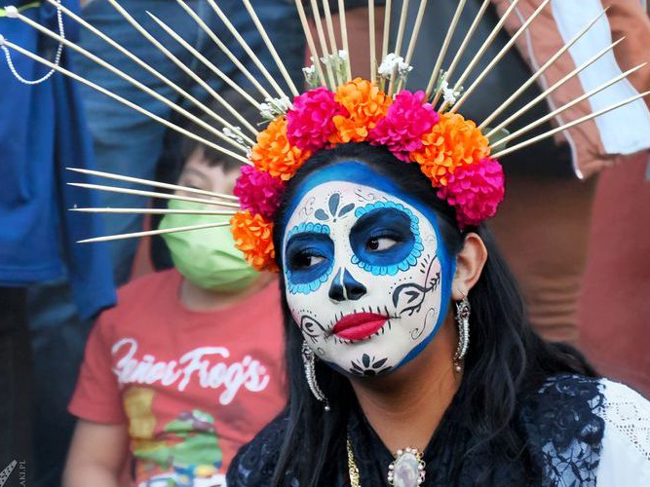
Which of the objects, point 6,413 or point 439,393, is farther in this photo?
point 6,413

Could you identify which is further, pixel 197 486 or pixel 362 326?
pixel 197 486

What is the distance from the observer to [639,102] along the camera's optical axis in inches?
152

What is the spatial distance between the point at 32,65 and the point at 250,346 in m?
0.98

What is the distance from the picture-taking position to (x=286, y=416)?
263cm

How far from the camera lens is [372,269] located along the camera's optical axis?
229 cm

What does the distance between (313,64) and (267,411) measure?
140 cm

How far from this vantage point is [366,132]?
2.39m

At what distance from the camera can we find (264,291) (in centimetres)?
380

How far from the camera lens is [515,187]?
12.7ft

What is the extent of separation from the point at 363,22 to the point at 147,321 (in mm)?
1036

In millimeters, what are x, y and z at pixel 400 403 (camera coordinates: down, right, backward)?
(296, 139, -2442)

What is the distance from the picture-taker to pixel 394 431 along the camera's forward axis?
246 centimetres

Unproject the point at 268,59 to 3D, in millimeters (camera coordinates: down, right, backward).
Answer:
(-523, -161, -3776)

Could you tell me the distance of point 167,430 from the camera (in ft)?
12.1

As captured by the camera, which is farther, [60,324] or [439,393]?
[60,324]

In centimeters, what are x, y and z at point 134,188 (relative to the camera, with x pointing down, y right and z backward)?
(-16, -54, -378)

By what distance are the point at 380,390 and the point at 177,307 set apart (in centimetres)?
144

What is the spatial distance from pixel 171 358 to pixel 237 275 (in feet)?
0.98

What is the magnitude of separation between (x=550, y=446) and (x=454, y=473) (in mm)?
184

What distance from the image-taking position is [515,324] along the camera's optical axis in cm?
247
